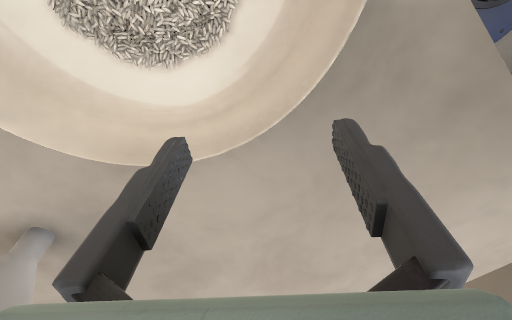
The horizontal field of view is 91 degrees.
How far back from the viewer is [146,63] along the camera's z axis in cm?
19.8

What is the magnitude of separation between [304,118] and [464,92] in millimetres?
155

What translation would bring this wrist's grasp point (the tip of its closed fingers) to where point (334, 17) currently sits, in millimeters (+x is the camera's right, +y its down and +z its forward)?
(45, -74, 15)

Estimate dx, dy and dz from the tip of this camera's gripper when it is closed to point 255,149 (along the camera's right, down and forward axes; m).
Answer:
(-0.002, -0.001, 0.135)

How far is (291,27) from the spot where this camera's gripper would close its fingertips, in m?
0.096

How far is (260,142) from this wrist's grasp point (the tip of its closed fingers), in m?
0.130

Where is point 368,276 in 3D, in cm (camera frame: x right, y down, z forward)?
(19.3, 20.0, 43.3)

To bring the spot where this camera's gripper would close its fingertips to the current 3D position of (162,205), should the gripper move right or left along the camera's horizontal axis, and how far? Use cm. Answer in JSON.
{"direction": "left", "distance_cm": 3.9}

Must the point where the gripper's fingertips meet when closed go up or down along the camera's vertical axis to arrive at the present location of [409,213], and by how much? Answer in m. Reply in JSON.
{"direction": "down", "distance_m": 0.025}

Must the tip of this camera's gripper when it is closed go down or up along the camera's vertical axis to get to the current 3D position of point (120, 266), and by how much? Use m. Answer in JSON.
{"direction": "down", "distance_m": 0.044}

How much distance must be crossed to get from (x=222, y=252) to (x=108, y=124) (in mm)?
249

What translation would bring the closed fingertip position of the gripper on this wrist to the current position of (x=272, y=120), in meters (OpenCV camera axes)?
(0.010, -0.017, 0.039)

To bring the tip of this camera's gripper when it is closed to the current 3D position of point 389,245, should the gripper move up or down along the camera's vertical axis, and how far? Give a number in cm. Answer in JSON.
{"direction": "down", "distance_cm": 3.7}

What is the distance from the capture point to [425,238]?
0.061 m

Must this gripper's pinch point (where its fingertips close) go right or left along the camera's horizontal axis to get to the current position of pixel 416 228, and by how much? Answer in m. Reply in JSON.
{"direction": "right", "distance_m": 0.039}

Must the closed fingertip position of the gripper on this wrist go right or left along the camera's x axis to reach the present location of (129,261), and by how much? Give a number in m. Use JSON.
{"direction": "left", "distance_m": 0.044}

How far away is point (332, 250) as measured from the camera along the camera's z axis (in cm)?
38.3

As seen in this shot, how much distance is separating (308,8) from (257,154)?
0.480 ft

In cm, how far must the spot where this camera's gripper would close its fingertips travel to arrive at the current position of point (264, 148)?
13.5

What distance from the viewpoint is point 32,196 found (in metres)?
0.292
